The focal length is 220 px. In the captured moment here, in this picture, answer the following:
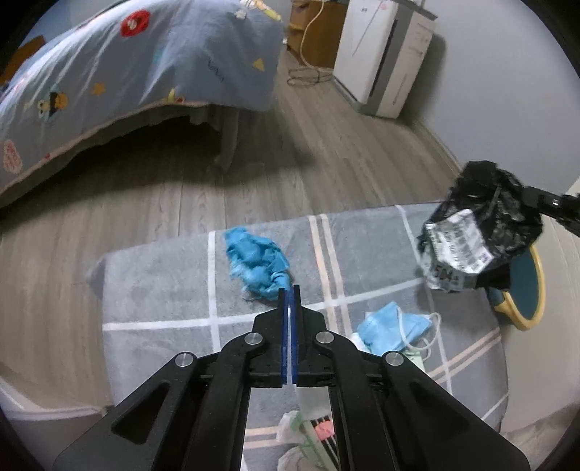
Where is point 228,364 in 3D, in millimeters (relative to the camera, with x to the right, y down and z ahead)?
(-20, 41, 62)

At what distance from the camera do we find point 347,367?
62mm

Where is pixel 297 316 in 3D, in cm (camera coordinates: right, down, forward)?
(0.3, 3.3, 9.2)

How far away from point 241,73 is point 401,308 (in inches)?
20.68

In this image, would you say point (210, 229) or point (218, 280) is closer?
point (218, 280)

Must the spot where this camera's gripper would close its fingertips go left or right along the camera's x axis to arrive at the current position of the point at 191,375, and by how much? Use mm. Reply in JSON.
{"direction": "left", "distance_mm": 31}

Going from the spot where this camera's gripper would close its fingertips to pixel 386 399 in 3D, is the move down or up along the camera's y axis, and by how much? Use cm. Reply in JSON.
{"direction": "down", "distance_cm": 1.6}

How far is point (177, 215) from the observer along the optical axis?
505mm

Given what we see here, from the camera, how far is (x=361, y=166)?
0.662 m

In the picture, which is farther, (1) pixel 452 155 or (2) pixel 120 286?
(1) pixel 452 155

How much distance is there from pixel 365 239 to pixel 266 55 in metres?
0.451

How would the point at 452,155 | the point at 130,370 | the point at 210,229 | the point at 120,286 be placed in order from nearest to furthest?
the point at 130,370 < the point at 120,286 < the point at 210,229 < the point at 452,155

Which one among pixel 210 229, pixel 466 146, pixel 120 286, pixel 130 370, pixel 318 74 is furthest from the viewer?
pixel 318 74

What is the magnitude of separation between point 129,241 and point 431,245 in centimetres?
60.3

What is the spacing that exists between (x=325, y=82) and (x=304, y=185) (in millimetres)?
833

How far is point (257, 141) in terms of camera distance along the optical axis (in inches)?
26.12

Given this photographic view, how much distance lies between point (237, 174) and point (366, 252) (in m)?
0.454

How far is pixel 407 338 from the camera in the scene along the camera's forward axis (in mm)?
177

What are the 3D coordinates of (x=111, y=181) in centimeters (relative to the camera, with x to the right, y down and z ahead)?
(-57.7, -18.6, 53.1)

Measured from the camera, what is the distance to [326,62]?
1091mm

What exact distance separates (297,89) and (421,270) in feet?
3.320

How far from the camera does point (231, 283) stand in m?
0.215

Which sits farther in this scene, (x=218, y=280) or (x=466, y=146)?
(x=466, y=146)

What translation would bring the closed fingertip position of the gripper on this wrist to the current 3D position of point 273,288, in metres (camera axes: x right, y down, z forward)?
(-0.015, 0.010, 0.071)

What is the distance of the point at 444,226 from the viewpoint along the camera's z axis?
17.7 cm

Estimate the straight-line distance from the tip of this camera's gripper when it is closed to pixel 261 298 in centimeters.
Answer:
9.0

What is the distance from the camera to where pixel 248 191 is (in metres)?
0.562
